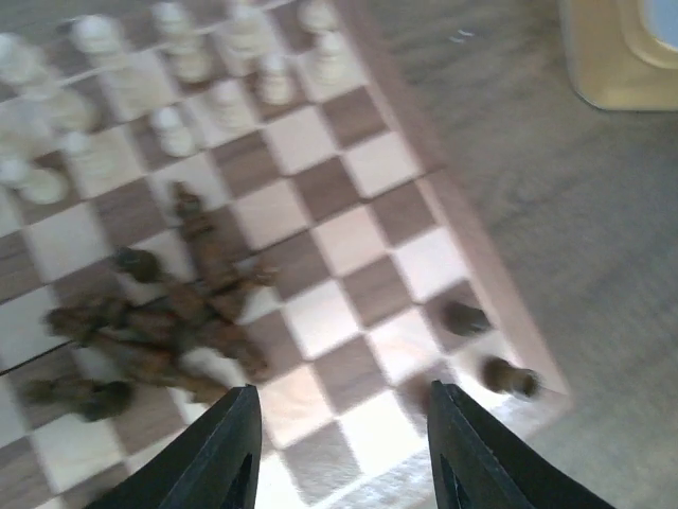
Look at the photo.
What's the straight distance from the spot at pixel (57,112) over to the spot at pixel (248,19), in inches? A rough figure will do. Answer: The straight-line distance between the spot at pixel (57,112) and the spot at pixel (248,19) is 4 inches.
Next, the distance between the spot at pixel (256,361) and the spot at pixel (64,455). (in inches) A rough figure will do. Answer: The distance of the spot at pixel (256,361) from the spot at pixel (64,455) is about 4 inches.
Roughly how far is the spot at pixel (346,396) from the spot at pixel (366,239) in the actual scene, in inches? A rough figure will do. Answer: distance from the spot at pixel (346,396) to the spot at pixel (366,239) is roughly 3 inches
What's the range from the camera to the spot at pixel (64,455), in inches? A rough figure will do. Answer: The depth of the spot at pixel (64,455) is 7 inches.
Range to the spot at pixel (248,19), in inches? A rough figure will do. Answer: The spot at pixel (248,19) sits 7 inches from the camera.
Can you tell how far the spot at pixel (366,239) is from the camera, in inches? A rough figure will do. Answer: The spot at pixel (366,239) lies at roughly 8 inches from the camera.
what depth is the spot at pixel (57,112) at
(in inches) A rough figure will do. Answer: In this image, the depth of the spot at pixel (57,112) is roughly 7 inches.
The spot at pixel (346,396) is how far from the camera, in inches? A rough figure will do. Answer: In camera coordinates, the spot at pixel (346,396) has a depth of 8 inches.
